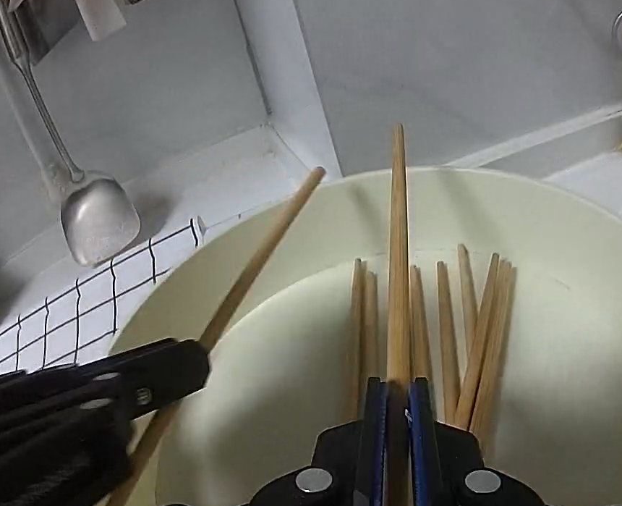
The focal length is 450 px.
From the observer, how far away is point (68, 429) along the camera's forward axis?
0.079 meters

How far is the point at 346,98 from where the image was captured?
28.2 cm

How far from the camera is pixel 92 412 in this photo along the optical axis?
8.8cm

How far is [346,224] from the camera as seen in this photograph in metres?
0.284

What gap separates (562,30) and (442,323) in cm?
26.3

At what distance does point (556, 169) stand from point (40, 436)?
0.401m

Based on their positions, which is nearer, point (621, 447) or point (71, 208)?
point (621, 447)

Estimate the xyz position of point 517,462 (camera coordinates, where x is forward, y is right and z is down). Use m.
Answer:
(0.164, 0.088, 0.092)

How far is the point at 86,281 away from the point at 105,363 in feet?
1.076

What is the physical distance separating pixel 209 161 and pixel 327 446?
493 mm

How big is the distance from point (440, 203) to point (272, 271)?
115 mm

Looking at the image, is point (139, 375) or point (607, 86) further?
point (607, 86)

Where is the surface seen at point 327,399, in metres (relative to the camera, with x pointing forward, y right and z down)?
(0.226, 0.008, 0.077)

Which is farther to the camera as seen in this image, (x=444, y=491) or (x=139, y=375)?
(x=139, y=375)

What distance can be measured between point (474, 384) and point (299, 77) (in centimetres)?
23.8

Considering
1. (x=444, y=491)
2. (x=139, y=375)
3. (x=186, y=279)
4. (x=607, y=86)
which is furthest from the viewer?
(x=607, y=86)

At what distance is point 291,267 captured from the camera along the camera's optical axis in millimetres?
292

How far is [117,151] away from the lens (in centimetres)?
50.5

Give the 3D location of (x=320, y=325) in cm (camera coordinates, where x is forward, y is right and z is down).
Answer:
(26.6, 0.5, 4.3)

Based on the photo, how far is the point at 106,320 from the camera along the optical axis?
1.247 feet

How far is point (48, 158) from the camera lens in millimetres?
471

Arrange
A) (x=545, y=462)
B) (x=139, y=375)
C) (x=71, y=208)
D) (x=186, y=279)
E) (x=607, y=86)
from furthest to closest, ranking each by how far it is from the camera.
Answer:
1. (x=71, y=208)
2. (x=607, y=86)
3. (x=186, y=279)
4. (x=545, y=462)
5. (x=139, y=375)

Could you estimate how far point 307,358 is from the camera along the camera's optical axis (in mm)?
251
